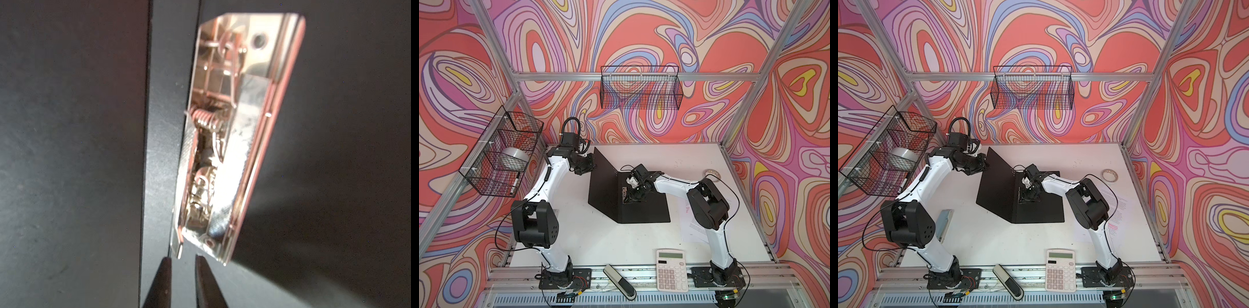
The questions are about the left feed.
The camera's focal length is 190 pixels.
What width must the gripper clear to close on the metal spine clip near (x=223, y=140)? Answer in a sentence. -> The true width of the metal spine clip near (x=223, y=140) is 4 cm.
Sanity check: how long is the metal spine clip near (x=223, y=140) really? Answer in a sentence. -> The object referred to as the metal spine clip near (x=223, y=140) is roughly 10 cm long.
